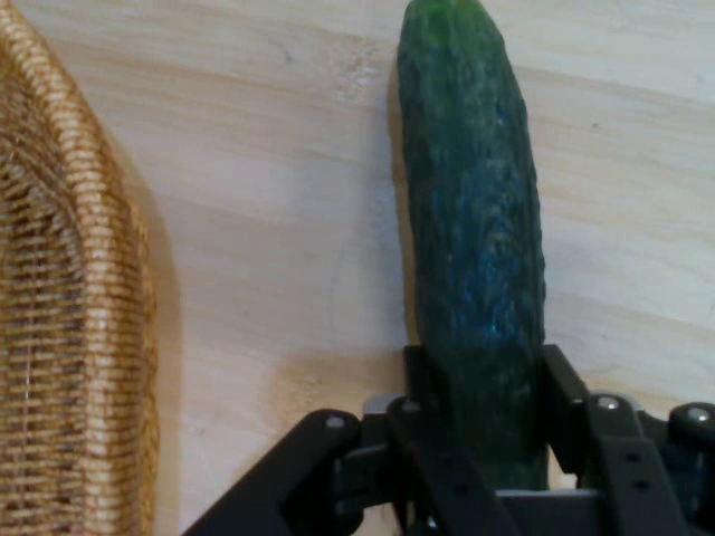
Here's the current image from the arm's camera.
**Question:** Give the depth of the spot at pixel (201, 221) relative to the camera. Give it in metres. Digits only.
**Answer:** 0.24

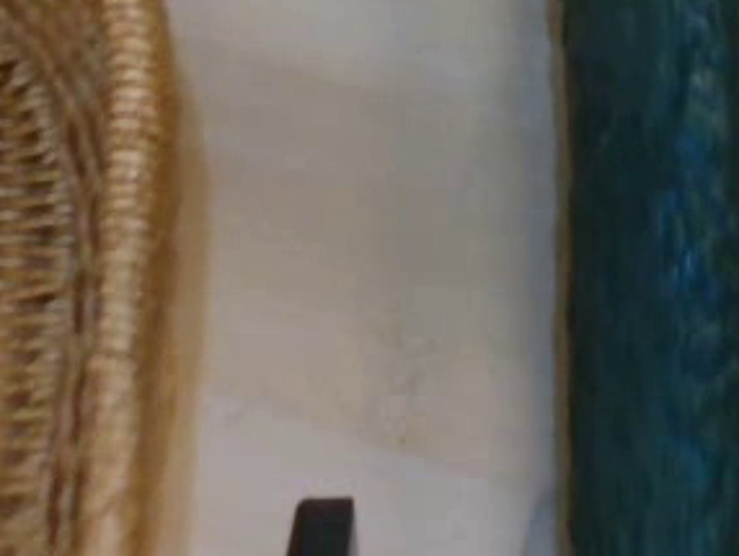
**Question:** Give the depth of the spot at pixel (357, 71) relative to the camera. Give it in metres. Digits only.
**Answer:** 0.34

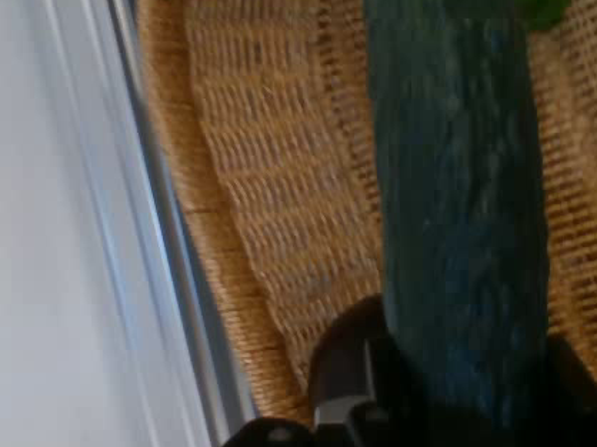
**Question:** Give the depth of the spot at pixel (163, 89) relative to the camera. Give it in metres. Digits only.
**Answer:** 0.40

